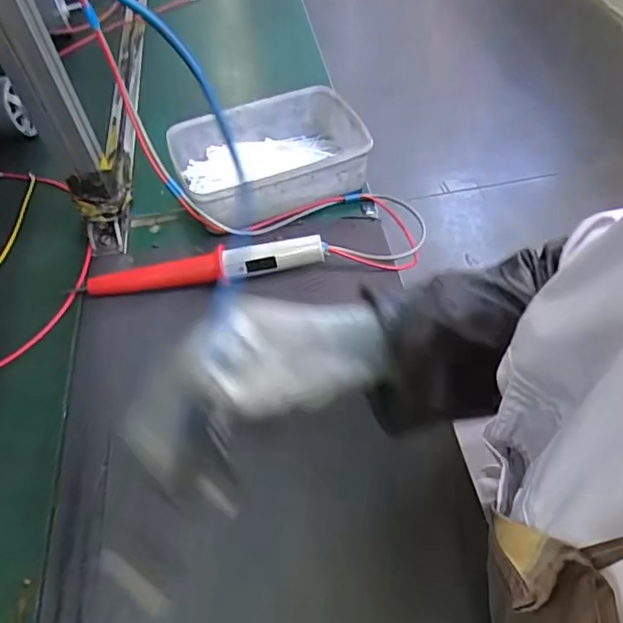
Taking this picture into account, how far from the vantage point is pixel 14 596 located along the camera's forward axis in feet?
1.320

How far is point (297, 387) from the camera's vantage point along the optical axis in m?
0.281

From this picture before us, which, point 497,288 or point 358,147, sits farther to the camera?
point 358,147

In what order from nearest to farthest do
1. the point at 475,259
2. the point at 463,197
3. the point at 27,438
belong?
1. the point at 27,438
2. the point at 475,259
3. the point at 463,197

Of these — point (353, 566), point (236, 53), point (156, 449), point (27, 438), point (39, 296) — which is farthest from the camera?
point (236, 53)

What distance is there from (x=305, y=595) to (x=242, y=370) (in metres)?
0.230

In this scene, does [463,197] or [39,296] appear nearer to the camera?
[39,296]

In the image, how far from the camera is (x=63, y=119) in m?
0.526

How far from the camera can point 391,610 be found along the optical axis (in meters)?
0.393

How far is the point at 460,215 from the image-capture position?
1663mm

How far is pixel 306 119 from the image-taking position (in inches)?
28.05

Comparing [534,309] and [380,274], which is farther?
[380,274]

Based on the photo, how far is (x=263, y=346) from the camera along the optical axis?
0.912ft

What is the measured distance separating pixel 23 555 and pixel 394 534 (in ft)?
0.962

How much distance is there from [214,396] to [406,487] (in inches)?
9.24

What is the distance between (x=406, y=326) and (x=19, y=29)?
41.7 cm

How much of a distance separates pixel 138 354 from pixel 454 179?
149.7 centimetres

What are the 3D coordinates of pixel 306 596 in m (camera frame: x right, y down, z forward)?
(-0.003, 0.216, 0.403)

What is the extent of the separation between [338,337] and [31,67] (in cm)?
39.7

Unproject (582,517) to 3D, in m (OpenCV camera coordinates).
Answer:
(0.112, 0.085, 0.220)

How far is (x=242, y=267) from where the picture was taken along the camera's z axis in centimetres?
55.3

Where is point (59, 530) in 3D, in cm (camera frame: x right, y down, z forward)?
(-20.3, 17.6, 42.8)

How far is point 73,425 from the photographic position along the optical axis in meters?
0.486
